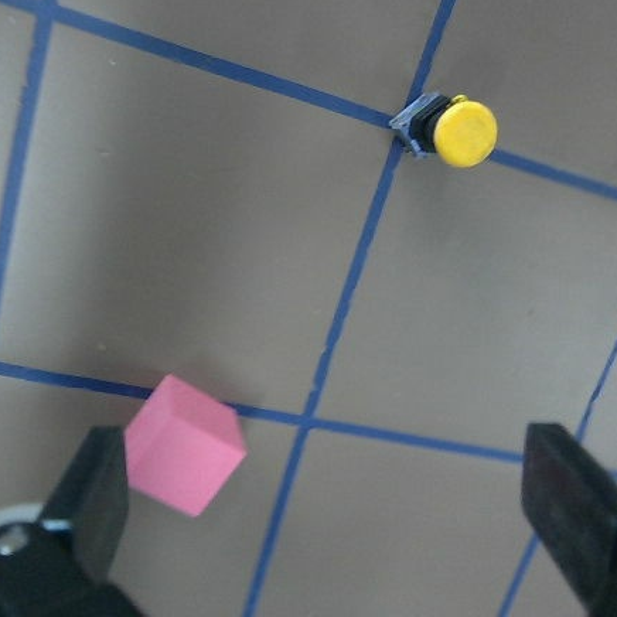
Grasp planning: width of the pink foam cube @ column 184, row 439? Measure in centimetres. 8.0 centimetres
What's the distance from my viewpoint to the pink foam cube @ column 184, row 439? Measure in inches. 17.1 inches
